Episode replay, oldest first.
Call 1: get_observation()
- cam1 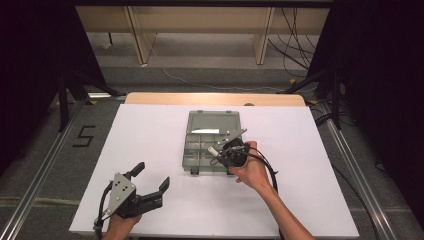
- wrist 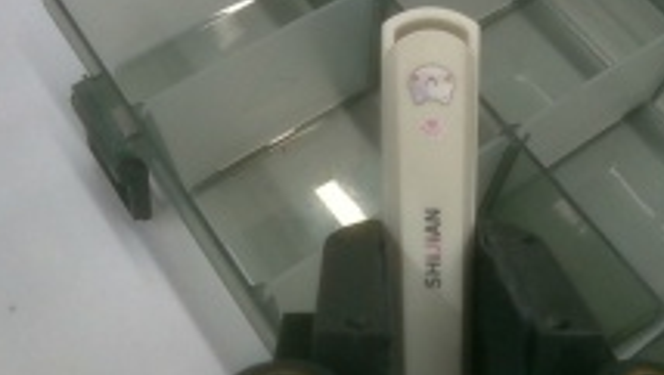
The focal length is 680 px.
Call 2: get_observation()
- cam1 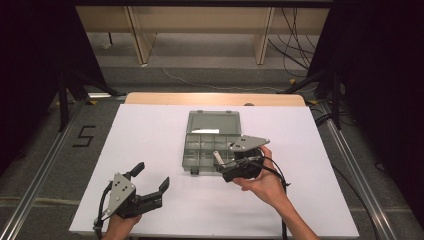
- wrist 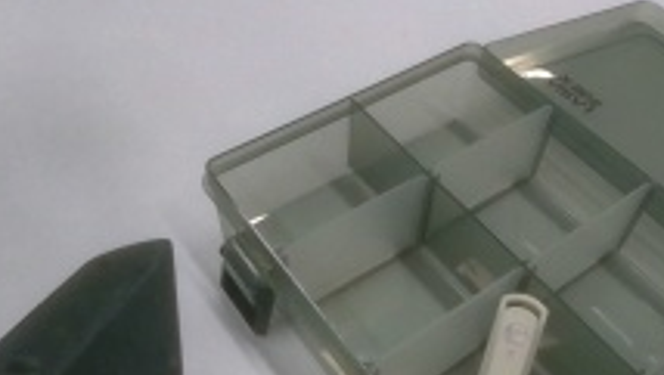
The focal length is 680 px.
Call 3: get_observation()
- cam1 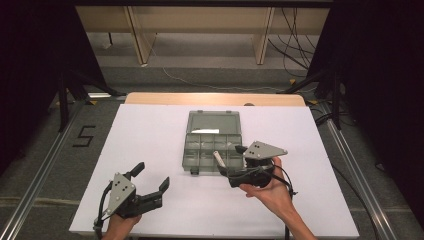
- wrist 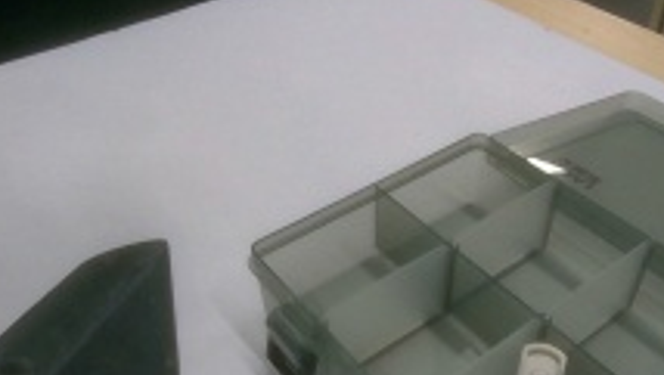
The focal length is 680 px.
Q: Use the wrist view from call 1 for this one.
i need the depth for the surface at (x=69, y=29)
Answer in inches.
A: around 6.1 inches
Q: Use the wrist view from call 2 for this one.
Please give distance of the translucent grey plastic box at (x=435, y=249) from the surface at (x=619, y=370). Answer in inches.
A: around 3.3 inches
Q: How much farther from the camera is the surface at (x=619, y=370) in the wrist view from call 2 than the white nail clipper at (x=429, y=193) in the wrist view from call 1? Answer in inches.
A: 4.2 inches
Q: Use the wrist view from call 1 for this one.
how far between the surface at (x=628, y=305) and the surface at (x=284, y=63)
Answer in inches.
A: around 3.6 inches
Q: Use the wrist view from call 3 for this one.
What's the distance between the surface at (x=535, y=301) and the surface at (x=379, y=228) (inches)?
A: around 3.0 inches
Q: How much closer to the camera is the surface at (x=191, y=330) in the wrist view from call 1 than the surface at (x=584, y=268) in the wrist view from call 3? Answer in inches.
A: 5.5 inches
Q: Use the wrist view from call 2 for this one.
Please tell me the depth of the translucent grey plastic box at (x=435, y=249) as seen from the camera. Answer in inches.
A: around 10.1 inches
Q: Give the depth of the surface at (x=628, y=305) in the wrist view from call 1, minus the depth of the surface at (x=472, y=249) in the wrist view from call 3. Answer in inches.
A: -5.6 inches
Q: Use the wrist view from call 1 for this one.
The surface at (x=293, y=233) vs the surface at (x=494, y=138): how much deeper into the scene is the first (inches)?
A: around 1.4 inches
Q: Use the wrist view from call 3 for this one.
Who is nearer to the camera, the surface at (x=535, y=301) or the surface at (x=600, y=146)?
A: the surface at (x=535, y=301)
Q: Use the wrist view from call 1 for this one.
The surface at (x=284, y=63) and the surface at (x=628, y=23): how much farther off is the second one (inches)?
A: around 1.7 inches
